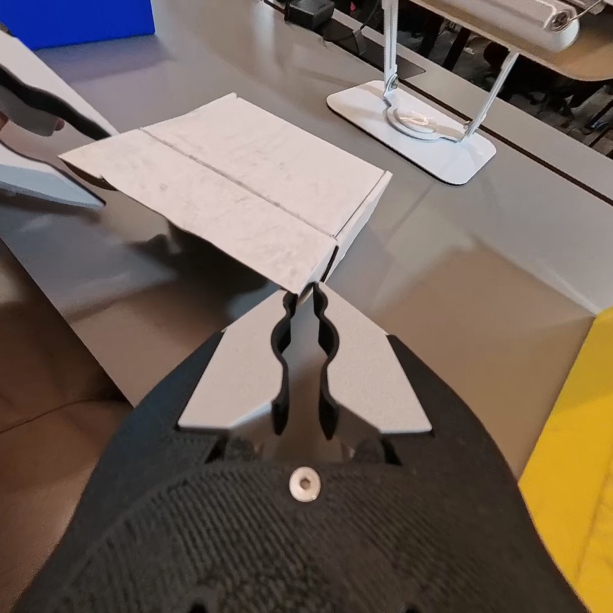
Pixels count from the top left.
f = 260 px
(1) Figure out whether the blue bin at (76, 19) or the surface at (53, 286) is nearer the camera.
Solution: the surface at (53, 286)
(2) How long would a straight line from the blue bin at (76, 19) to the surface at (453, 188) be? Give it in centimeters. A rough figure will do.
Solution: 49 centimeters
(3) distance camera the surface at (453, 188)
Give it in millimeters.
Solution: 317 millimeters
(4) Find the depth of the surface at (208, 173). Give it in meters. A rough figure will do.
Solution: 0.16 meters
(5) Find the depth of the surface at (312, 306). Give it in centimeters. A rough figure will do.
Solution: 20 centimeters
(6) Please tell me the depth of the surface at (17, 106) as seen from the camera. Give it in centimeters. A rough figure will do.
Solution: 16 centimeters
